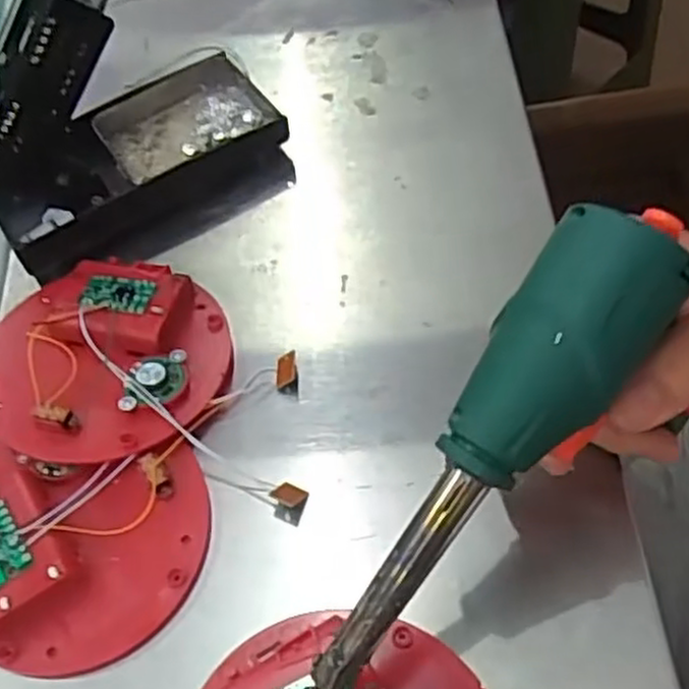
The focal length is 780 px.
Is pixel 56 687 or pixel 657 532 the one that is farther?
pixel 657 532

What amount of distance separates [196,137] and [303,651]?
0.297 meters

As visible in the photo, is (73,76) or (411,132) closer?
(73,76)

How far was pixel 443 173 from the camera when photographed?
0.449 metres

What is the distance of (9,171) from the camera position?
0.419 meters

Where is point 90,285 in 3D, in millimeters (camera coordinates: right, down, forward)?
(-127, -29, 384)

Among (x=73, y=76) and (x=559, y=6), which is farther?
(x=559, y=6)

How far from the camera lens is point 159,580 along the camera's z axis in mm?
314

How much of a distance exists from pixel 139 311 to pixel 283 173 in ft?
0.442

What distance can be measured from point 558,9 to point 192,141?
0.926 m

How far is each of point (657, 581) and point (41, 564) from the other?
11.84 inches

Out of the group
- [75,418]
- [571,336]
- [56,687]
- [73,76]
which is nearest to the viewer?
[571,336]

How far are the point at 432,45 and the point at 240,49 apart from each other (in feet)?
0.400

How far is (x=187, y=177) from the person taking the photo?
0.439m

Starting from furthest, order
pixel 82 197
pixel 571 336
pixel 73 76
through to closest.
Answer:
pixel 82 197
pixel 73 76
pixel 571 336

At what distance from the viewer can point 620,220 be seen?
0.227 meters

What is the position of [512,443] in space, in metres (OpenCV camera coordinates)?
(0.049, 0.029, 0.228)

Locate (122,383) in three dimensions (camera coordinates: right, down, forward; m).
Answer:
(-0.102, 0.018, 0.352)

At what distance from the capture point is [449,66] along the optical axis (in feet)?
1.644

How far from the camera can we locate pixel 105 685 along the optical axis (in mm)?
297

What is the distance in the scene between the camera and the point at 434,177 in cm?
44.6

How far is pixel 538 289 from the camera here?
0.756 ft
